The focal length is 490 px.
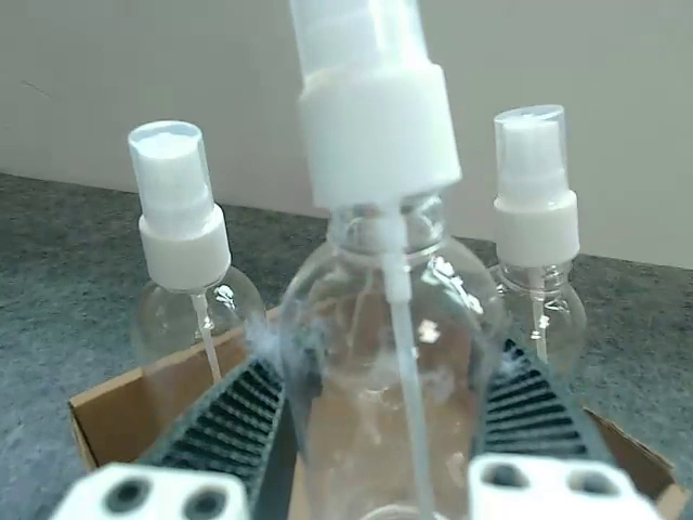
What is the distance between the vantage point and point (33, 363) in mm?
253

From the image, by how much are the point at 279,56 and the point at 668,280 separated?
0.295 meters

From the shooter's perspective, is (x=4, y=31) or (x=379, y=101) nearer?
(x=379, y=101)

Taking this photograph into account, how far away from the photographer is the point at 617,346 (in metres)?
0.274

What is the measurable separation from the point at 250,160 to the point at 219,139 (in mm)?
27

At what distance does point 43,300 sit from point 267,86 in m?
0.193

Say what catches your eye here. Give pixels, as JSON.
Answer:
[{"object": "capped bottle", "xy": [363, 314]}]

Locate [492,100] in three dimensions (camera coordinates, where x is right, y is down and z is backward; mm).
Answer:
(90, -97, -302)

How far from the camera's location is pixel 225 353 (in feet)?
0.521

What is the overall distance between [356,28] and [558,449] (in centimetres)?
7.1

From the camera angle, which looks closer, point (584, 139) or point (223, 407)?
point (223, 407)

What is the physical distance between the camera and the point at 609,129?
297mm

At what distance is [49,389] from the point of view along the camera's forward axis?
0.239 m

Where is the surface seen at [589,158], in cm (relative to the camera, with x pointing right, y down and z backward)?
(15.3, -6.3, -30.9)

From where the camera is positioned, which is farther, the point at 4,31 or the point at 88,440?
the point at 4,31

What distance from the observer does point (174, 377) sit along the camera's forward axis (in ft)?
0.524

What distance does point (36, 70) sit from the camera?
358 mm

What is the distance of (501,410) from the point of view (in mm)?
87
